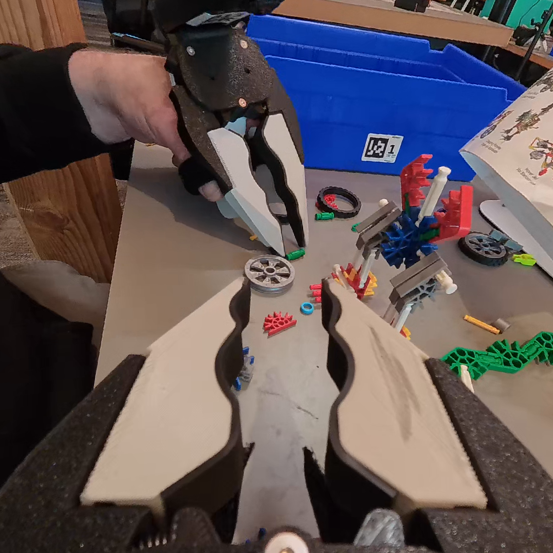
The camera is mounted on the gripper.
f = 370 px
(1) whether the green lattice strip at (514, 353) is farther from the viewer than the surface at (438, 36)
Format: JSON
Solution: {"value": false}
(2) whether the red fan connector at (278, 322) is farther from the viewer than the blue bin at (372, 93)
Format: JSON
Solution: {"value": false}
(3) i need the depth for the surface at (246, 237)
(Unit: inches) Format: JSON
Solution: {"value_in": 12.6}
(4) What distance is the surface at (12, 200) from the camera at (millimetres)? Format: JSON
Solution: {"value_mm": 789}
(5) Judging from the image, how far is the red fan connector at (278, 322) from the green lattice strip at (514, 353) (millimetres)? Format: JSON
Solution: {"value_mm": 163}
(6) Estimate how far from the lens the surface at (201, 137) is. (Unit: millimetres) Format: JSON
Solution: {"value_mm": 267}
